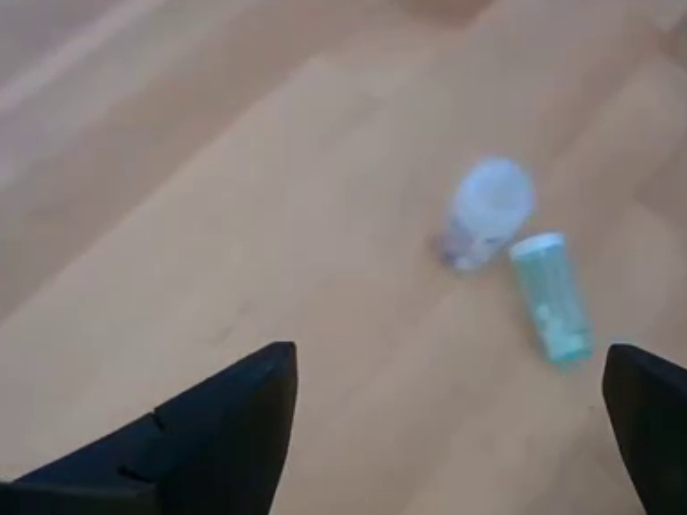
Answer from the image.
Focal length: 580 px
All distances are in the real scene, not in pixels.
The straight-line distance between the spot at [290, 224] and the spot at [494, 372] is 12.5 cm.
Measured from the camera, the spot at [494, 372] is 27.8 cm away.
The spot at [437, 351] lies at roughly 28.0 cm from the camera.
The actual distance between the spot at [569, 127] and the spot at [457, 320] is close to 13.7 cm.
